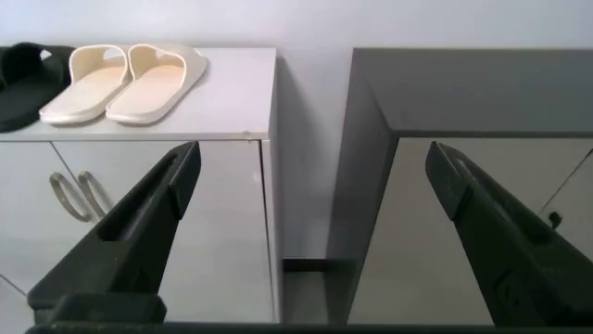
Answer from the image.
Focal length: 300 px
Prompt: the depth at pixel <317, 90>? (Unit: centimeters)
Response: 73 centimeters

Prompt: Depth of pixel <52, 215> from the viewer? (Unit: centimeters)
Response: 56 centimeters

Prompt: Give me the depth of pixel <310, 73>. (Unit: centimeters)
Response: 70 centimeters

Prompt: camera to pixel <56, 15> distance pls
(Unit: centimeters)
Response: 61 centimeters

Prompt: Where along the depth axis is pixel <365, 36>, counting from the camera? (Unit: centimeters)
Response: 66 centimeters

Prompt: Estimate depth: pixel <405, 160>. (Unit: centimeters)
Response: 49 centimeters

